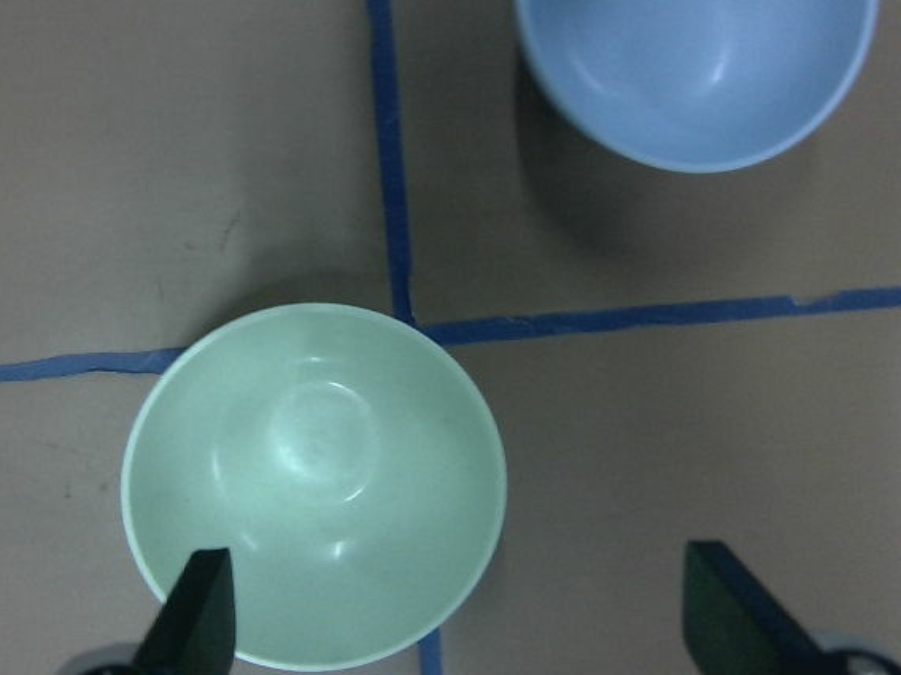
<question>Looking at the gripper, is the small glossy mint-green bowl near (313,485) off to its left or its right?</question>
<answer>left</answer>
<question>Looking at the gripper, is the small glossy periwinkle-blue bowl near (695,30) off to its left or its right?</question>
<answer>right</answer>
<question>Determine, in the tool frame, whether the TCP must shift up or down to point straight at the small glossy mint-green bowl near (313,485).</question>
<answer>down</answer>
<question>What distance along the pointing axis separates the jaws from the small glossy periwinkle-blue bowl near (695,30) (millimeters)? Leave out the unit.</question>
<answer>167</answer>
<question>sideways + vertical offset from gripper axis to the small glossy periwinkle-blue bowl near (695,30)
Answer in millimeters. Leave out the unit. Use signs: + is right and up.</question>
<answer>(111, 151)</answer>
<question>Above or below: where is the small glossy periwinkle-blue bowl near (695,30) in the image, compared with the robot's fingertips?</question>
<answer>above</answer>
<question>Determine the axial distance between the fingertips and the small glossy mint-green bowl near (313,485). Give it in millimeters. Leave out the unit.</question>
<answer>155</answer>
